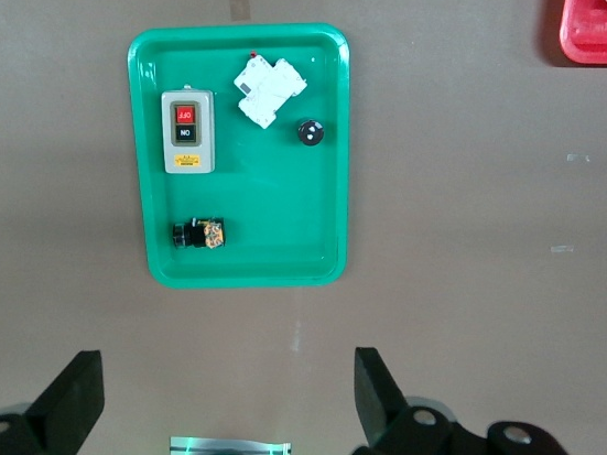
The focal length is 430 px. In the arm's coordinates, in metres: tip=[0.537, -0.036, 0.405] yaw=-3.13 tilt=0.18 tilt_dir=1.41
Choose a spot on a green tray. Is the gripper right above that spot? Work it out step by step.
Green tray: pixel (278, 190)
Where the gripper would land: (259, 159)
Gap right in the picture ≈ 0.025 m
Gap up in the picture ≈ -0.041 m
Picture right, in the arm's axes = (cos(yaw), sin(yaw)) = (cos(-3.13), sin(-3.13)) = (-1.000, -0.012)
Picture up, in the arm's axes = (-sin(yaw), cos(yaw)) = (0.012, -1.000)
Move = gap right × picture right + gap up × picture up = 0.025 × (-1.000, -0.012) + (-0.041) × (0.012, -1.000) = (-0.025, 0.041) m
New position = tip + move = (0.537, -0.036) + (-0.025, 0.041) = (0.512, 0.005) m
Length of the move = √((-0.025)² + 0.041²) = 0.048 m
Lined up (within 0.02 m)? 0.048 ≥ 0.02, so no
